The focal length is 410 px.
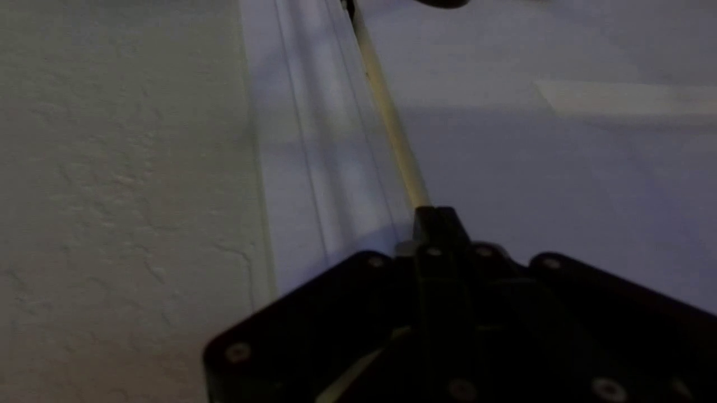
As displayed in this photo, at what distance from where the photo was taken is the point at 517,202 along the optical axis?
0.201 metres

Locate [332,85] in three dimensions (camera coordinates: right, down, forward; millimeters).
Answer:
(-15, -62, 215)

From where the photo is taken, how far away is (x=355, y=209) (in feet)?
0.577

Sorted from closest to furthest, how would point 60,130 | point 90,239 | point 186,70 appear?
1. point 90,239
2. point 60,130
3. point 186,70

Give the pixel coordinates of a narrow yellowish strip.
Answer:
(392, 120)

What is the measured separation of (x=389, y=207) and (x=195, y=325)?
0.293ft

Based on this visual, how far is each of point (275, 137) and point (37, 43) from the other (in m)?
0.123

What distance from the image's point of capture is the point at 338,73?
0.727 ft

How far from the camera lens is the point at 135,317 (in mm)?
139

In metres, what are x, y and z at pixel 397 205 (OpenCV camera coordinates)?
(0.016, 0.001, 0.183)

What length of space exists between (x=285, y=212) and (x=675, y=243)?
0.190 meters

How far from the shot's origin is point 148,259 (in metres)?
0.151

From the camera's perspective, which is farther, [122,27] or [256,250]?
[122,27]

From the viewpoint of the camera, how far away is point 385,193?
0.184 metres

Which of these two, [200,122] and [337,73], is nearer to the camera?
[200,122]

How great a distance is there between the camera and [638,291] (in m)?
0.108

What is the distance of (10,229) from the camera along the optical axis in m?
0.146

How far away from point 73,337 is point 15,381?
0.68 inches
